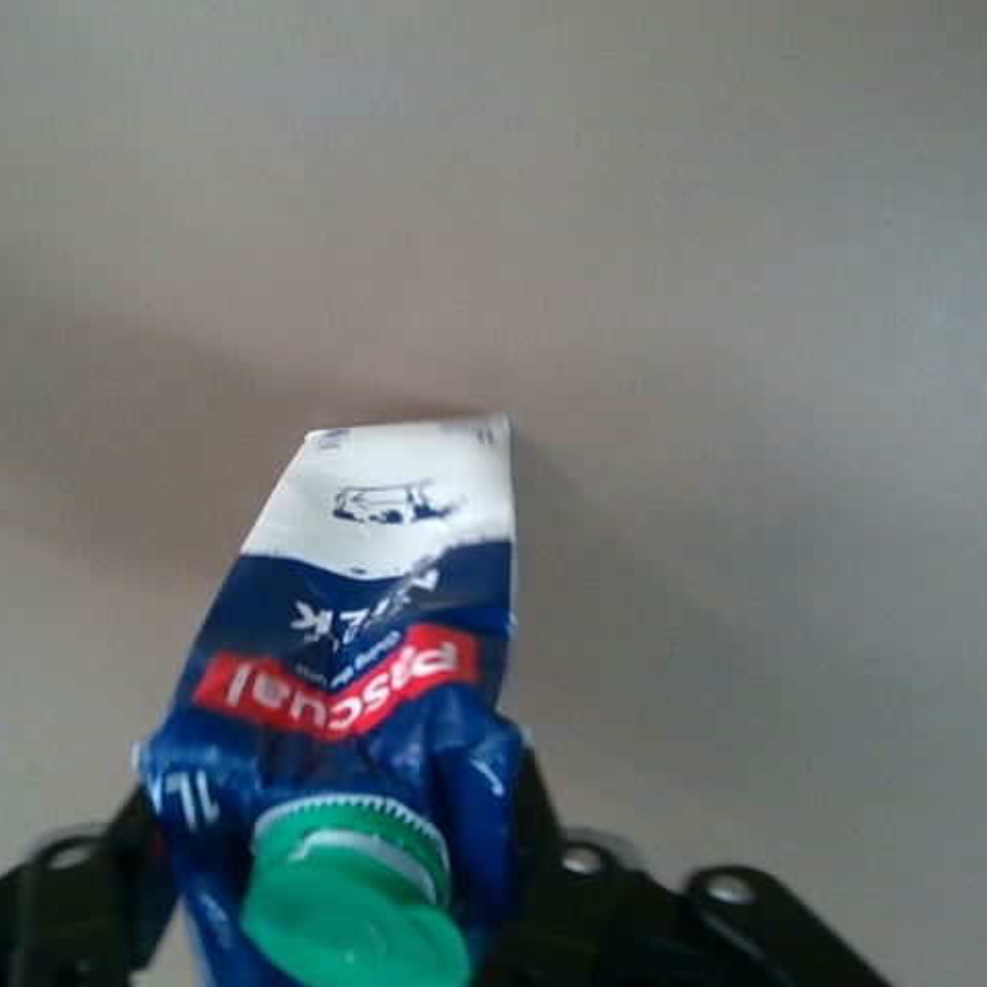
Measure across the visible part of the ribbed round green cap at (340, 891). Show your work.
Physical size ≈ 3.1 cm
Edge pixels: (247, 891), (449, 891)
Size in pixels = 449 - 247 = 202 px
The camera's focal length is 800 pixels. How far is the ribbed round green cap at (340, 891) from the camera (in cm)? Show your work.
Depth = focal length * physical size / size in pixels = 800 * 3.1 / 202 = 12.3 cm
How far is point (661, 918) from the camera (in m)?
0.11
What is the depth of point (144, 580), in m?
0.32
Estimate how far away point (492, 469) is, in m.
0.24
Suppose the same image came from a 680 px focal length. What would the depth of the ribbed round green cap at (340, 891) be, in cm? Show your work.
Depth = focal length * physical size / size in pixels = 680 * 3.1 / 202 = 10.4 cm
